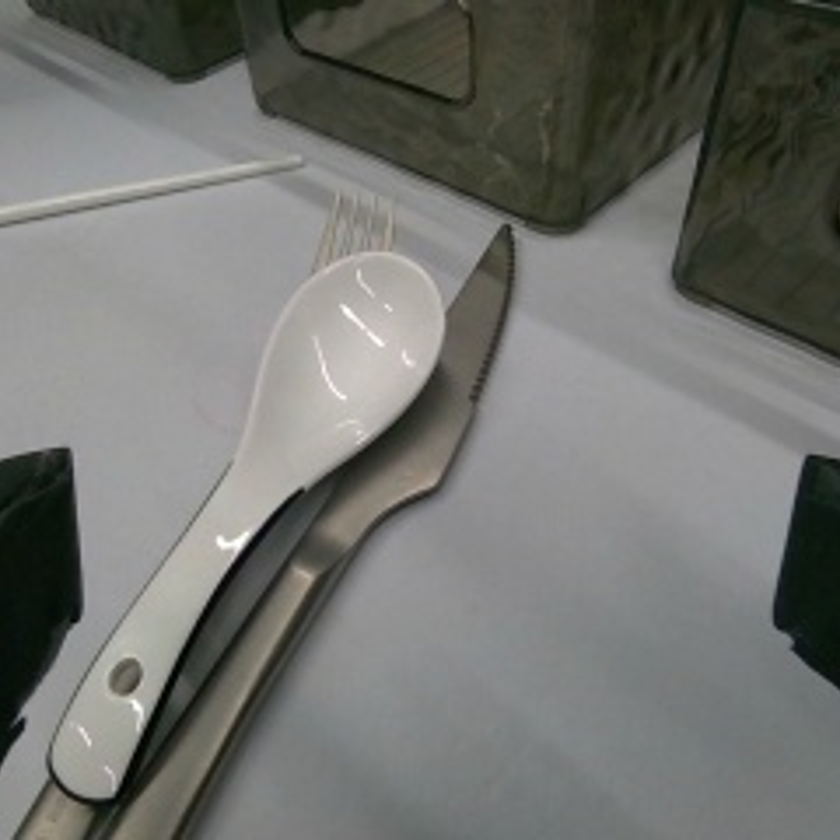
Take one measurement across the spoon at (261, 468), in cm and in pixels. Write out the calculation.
Real size ≈ 13.1 cm
Edges: (49, 752), (415, 265)
Apparent size = √((415 - 49)² + (752 - 265)²) = 609 px
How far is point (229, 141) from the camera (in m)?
0.288
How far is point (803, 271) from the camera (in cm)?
17.5
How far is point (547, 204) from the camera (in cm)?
22.1
